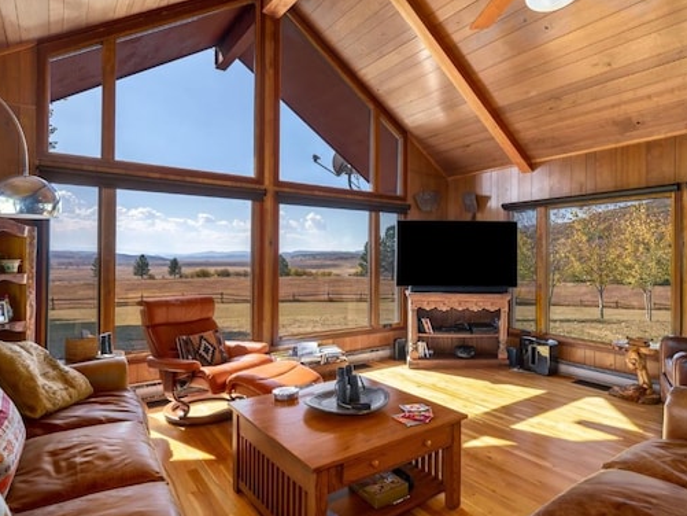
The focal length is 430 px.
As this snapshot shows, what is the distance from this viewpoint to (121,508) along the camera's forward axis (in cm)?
152

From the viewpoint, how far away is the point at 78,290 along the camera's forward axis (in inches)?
154

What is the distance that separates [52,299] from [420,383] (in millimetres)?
3483

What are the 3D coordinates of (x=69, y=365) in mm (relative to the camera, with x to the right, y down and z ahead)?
(-1728, 678, 2819)

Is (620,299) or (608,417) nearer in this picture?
(608,417)

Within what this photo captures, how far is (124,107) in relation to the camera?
13.5ft

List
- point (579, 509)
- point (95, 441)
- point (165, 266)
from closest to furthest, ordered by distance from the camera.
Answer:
1. point (579, 509)
2. point (95, 441)
3. point (165, 266)

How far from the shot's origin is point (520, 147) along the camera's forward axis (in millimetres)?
4928

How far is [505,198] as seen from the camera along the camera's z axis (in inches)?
213

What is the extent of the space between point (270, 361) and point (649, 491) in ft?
9.18

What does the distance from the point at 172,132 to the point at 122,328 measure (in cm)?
195

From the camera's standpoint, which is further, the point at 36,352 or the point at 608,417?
the point at 608,417

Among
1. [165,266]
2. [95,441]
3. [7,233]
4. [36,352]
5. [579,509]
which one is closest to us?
[579,509]

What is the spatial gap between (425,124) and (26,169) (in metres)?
4.17

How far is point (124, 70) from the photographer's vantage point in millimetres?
4105

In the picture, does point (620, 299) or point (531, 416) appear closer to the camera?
point (531, 416)

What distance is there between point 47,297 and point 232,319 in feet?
5.34

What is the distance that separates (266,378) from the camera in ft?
10.5

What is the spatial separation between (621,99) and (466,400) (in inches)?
123

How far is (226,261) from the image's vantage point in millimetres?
4623

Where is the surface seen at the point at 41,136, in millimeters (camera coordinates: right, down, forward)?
(-2524, -1024, 3712)

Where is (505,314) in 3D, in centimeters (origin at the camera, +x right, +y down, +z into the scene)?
(194, 68, 502)

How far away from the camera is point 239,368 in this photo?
345 centimetres
